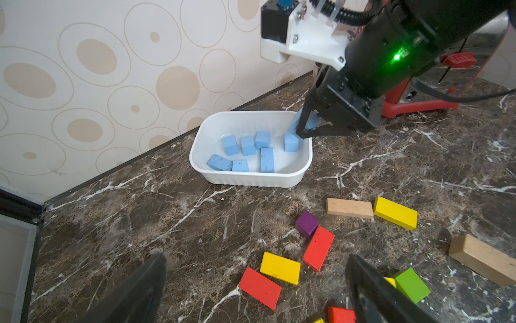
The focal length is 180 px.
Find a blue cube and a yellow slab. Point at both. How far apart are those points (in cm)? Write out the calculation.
Blue cube: at (248, 140), depth ≈ 41.8 cm
Yellow slab: at (278, 267), depth ≈ 28.3 cm
Gap in the image plane ≈ 20.7 cm
Depth gap = 41.8 - 28.3 = 13.5 cm
Distance = √(gap in the image plane² + depth gap²) = √(20.7² + 13.5²) = 24.7 cm
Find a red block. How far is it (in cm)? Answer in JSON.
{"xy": [258, 286], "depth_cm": 27.2}
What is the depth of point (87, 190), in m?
0.432
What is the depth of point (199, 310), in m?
0.276
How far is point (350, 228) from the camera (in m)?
0.317
